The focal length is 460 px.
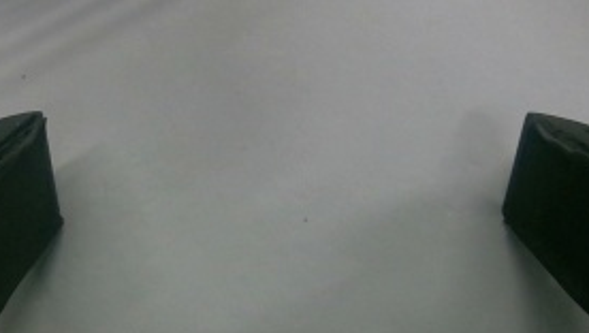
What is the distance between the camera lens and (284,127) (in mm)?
107

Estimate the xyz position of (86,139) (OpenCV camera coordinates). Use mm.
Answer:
(-47, -6, 101)

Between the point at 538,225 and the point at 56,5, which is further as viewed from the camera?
the point at 56,5

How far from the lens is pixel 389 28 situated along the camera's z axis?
0.118 meters

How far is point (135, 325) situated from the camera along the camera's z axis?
0.091 m

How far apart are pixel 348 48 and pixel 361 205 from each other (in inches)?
1.57

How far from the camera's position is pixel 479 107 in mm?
113

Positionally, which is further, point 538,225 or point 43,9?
point 43,9

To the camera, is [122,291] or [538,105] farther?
[538,105]

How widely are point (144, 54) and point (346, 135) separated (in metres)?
0.053

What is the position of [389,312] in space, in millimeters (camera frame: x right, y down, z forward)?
(19, 29, 97)

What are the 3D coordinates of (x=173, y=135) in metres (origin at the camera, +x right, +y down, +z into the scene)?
(-0.028, -0.007, 0.104)

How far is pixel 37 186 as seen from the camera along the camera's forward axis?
0.076 meters

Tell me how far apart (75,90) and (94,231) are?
0.034 m

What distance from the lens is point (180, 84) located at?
108 millimetres

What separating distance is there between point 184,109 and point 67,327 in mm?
52

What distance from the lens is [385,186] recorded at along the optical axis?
10.5 centimetres

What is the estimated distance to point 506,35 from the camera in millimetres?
121

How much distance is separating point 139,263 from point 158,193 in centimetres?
1.5

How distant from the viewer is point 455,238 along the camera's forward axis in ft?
0.337
